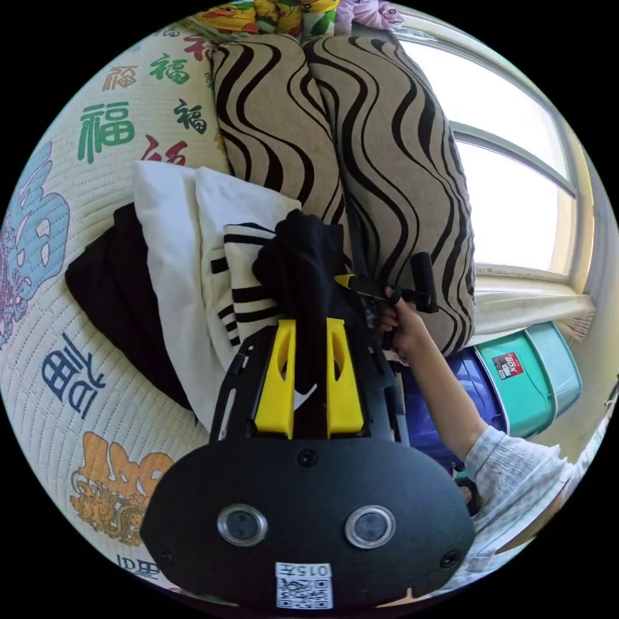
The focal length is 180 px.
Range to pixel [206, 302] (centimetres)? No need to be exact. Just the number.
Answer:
14
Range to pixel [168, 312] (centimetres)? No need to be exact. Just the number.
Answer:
13
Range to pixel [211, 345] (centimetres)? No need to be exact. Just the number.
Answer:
16
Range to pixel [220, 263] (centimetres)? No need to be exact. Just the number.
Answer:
14
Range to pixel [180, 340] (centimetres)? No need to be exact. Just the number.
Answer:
14
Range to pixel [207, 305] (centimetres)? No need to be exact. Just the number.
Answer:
14
